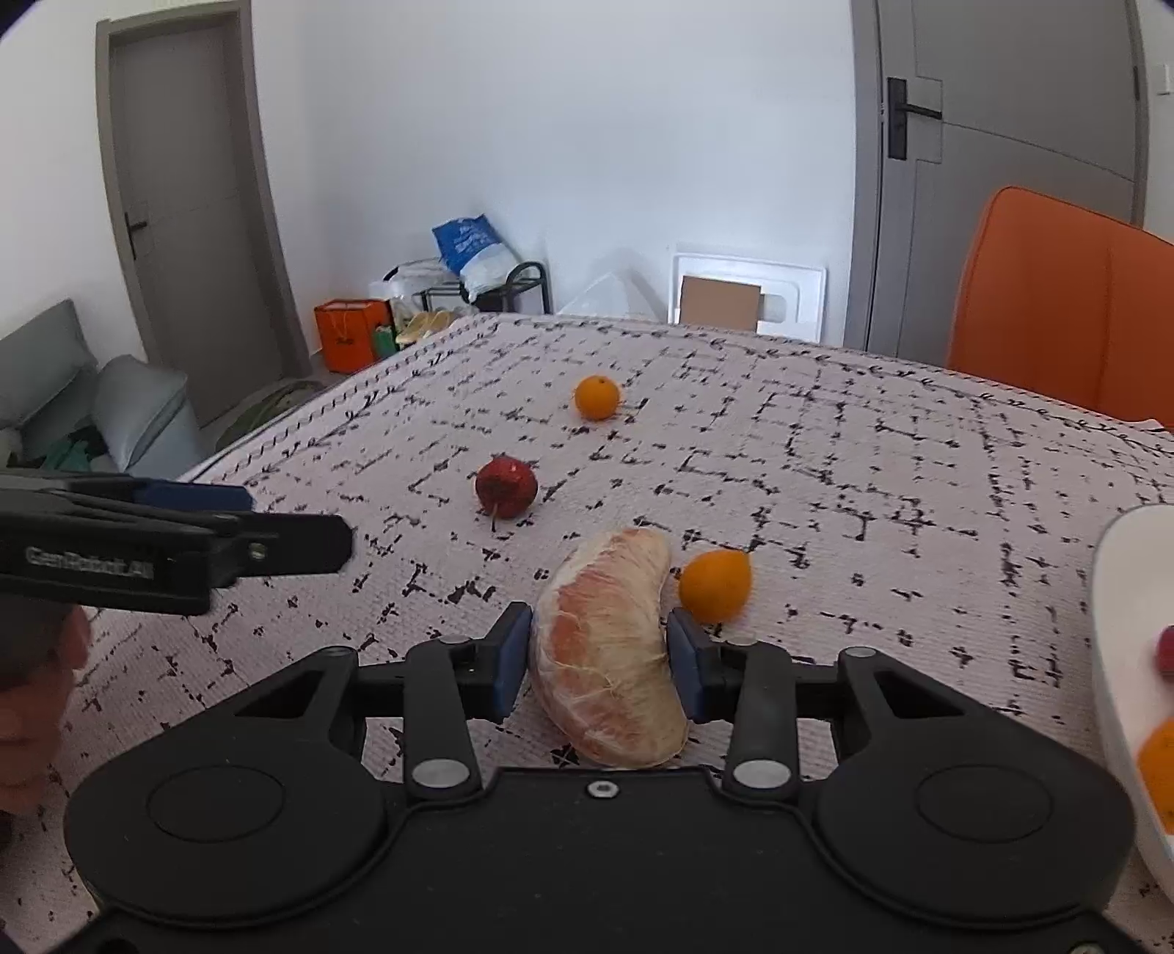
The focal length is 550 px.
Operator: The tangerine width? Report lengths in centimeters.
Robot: roughly 2.4cm
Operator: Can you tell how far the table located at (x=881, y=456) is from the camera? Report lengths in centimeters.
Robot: roughly 25.0cm
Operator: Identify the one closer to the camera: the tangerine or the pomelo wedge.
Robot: the pomelo wedge
